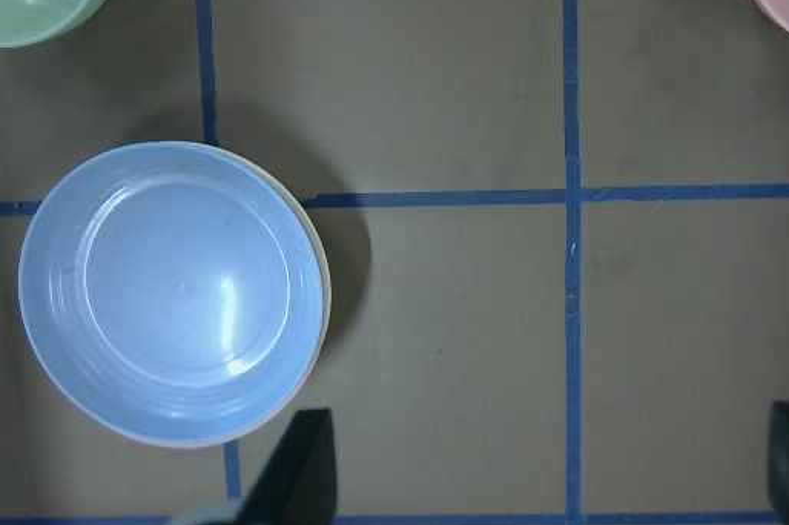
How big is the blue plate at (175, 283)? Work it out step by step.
Physical span ≈ 20.2 cm
Opposite edges: (20, 294), (329, 294)
Apparent span = 329 - 20 = 309 px
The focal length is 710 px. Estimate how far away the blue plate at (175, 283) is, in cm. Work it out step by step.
Distance = focal length · physical span / apparent span = 710 · 20.2 / 309 = 46.4 cm
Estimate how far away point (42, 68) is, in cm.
48.3
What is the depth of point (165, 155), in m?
0.46
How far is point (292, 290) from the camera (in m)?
0.48
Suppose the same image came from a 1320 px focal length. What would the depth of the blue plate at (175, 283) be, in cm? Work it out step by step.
Distance = focal length · physical span / apparent span = 1320 · 20.2 / 309 = 86.3 cm
